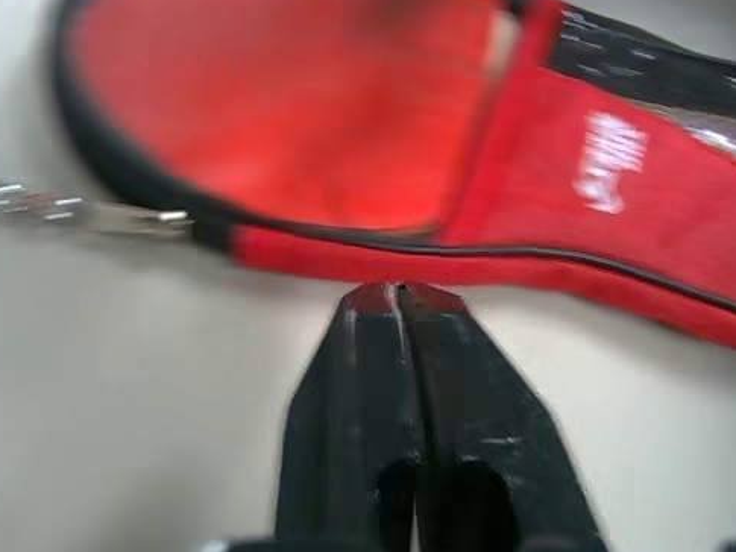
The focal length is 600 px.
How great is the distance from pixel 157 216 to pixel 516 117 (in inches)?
4.44

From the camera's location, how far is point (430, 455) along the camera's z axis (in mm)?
63

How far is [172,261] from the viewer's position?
168mm

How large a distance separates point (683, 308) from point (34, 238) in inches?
7.23

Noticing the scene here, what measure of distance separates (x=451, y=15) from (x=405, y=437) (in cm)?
19.7

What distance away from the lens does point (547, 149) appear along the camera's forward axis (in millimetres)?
181

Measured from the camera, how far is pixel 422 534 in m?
0.065

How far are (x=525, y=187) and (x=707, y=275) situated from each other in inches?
2.20

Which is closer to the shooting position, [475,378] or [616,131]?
[475,378]

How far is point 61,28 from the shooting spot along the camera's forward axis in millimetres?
181

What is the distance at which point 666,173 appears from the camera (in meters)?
0.185

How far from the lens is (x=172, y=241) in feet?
0.562

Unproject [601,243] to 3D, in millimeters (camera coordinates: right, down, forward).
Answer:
(66, -9, 170)

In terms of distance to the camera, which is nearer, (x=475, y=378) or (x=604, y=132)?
(x=475, y=378)

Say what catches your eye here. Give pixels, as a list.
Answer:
- short chain [72,205]

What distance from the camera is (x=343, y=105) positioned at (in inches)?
7.23

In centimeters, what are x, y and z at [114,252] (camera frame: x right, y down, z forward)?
(-7.2, -0.7, 16.7)
